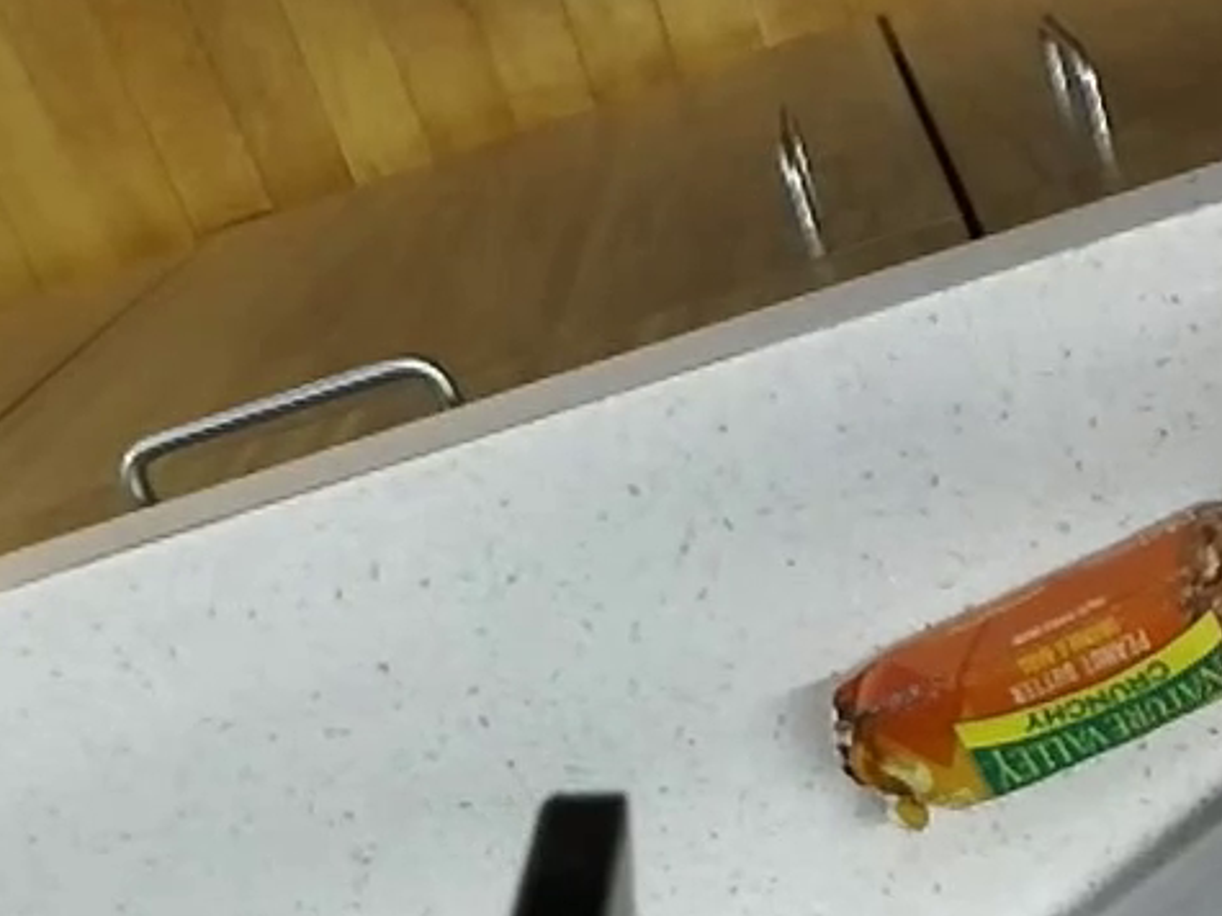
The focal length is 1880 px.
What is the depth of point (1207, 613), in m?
0.44
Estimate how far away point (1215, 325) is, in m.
0.43
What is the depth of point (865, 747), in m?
0.45
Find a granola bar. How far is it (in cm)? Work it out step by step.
Pixel: (1094, 657)
Endpoints: (1057, 569), (1128, 742)
Size in pixels = √((1128 − 1057)² + (742 − 569)²) = 187 px
True size ≈ 4.5 cm
Distance = focal length × true size / size in pixels = 1880 × 4.5 / 187 = 45.2 cm
